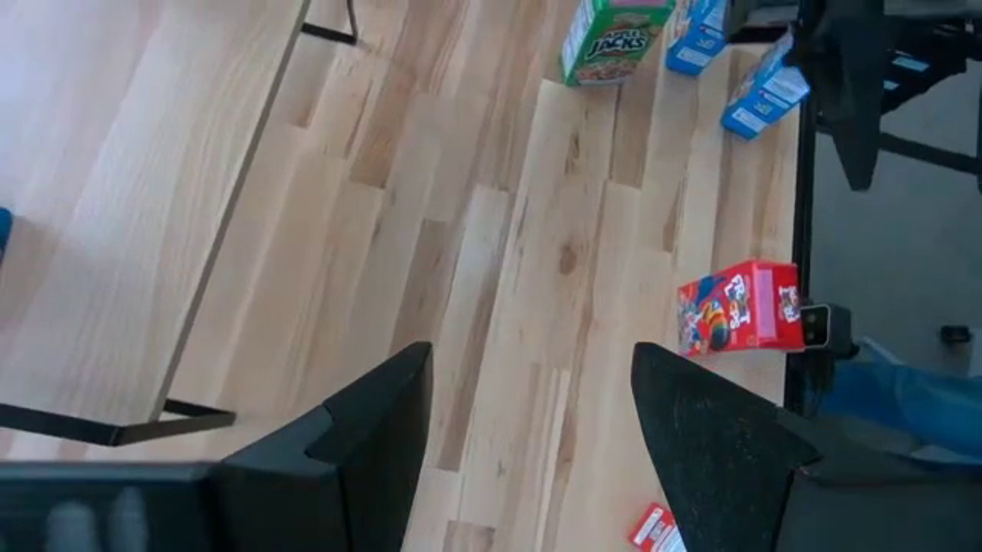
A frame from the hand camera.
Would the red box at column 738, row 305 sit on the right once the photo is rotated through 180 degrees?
no
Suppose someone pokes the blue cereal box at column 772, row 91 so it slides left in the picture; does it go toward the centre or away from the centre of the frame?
toward the centre
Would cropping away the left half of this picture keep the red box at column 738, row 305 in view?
yes
